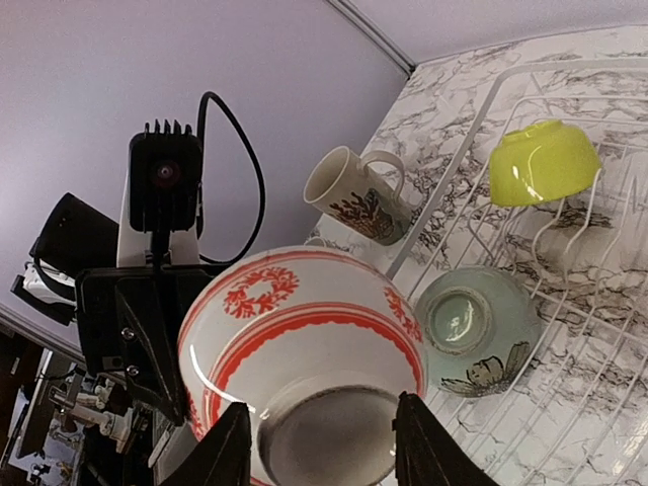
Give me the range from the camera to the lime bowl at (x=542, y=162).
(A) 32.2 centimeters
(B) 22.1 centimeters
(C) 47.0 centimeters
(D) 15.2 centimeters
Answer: B
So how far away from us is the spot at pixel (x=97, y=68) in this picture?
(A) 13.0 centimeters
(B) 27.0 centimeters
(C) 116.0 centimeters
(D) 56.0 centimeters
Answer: D
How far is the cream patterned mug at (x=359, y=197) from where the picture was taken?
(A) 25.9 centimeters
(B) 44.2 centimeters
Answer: B
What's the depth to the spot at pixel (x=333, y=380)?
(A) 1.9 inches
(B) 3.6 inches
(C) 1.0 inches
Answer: B
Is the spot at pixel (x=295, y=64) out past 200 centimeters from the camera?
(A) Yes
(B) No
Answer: B
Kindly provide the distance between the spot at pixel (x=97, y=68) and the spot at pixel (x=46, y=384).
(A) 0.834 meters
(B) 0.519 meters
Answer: A
